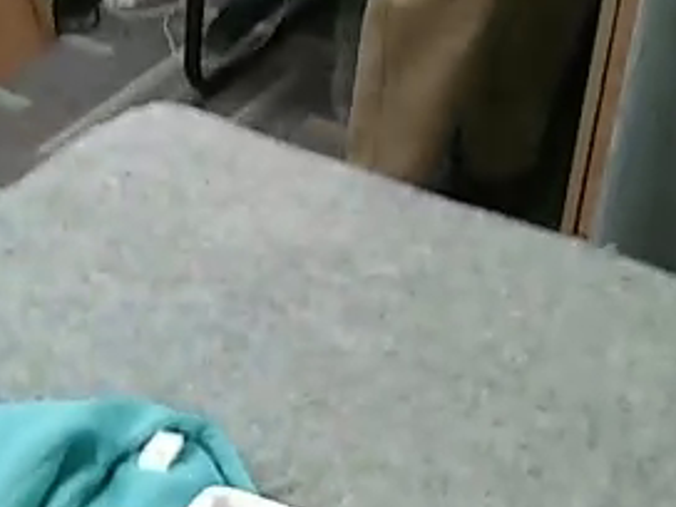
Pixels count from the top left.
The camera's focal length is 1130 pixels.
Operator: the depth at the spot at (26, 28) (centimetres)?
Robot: 216 centimetres
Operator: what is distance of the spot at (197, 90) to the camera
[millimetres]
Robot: 2072 millimetres
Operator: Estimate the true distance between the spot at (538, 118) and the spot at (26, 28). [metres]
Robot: 1.02 metres
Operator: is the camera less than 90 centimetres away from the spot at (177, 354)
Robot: Yes
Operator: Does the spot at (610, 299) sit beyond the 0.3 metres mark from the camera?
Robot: Yes
